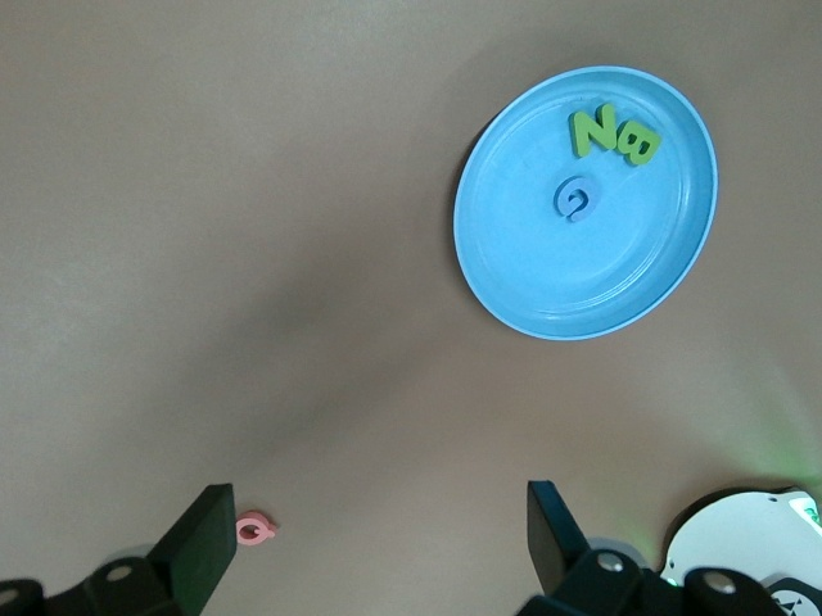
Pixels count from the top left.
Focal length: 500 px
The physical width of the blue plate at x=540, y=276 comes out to 196 millimeters.
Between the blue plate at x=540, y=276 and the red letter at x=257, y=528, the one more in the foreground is the blue plate.
